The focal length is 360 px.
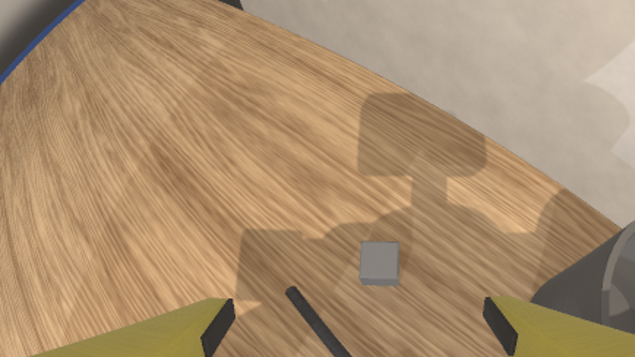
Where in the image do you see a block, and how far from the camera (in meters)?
[379, 264], 0.165 meters

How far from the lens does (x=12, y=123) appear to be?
0.368 meters

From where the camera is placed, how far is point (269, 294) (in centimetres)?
18.9

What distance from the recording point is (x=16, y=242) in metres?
0.260

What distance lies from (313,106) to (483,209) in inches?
5.21

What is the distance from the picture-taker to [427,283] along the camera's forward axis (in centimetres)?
17.3

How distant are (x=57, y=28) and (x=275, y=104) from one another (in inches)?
20.84

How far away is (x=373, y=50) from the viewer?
0.554 metres

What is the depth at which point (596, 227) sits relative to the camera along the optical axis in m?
0.162

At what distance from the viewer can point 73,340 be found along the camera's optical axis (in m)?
0.200

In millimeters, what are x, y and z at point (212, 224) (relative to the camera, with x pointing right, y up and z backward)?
(-66, -28, -218)

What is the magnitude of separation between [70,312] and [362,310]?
21.3 centimetres

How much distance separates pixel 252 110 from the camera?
0.845 feet

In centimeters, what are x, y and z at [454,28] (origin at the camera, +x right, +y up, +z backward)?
(16.2, 18.7, -39.1)
